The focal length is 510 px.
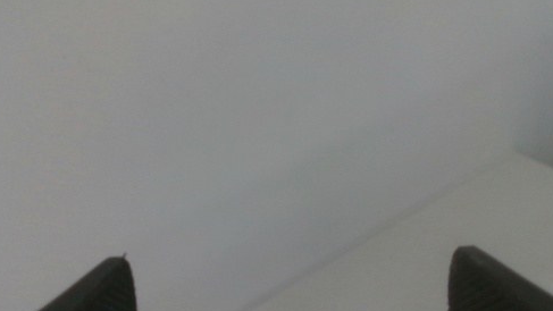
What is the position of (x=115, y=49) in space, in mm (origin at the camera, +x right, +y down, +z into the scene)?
(-148, -97, 473)

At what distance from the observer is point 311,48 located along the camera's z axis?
23.20 inches

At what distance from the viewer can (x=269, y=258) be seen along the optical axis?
2.288ft

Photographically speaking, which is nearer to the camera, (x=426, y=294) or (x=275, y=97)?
(x=275, y=97)

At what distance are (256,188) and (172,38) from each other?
219mm

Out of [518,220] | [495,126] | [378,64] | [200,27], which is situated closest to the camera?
[200,27]

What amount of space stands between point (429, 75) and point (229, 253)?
0.363 m

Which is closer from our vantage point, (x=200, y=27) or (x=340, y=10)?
(x=200, y=27)

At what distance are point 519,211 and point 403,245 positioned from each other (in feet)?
0.570

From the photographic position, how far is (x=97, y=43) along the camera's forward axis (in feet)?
1.517

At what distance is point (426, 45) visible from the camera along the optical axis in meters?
0.684

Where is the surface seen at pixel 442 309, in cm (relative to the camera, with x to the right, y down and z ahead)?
(20.5, 19.1, 63.9)

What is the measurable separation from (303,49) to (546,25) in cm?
45.0

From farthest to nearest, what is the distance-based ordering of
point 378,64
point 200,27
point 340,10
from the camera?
1. point 378,64
2. point 340,10
3. point 200,27

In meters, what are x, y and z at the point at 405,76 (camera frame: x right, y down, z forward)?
(0.173, -0.105, 0.688)

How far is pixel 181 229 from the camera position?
599mm

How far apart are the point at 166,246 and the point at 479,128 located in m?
0.523

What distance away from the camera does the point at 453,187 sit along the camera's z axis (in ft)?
2.705

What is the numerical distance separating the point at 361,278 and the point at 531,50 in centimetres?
44.5

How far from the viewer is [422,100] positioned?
2.382ft

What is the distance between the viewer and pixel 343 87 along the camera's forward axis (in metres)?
0.640

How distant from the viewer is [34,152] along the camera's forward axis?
0.474 meters

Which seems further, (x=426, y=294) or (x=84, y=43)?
(x=426, y=294)
